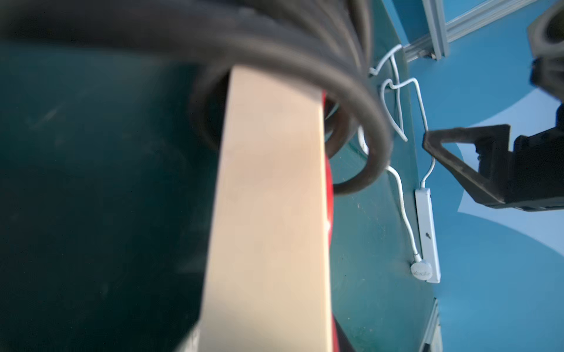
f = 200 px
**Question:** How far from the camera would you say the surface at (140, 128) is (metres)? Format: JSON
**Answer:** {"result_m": 0.083}

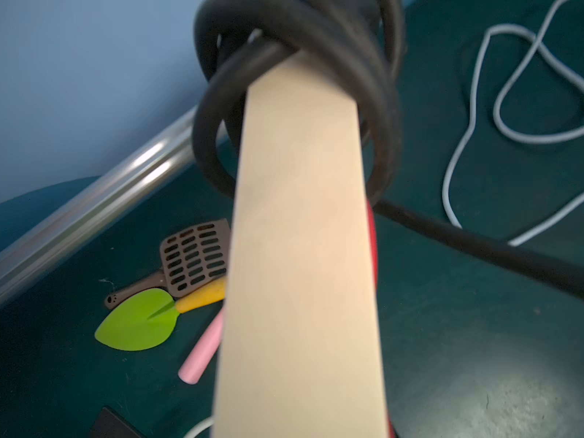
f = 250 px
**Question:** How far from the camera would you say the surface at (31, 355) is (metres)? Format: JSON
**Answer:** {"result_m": 0.339}

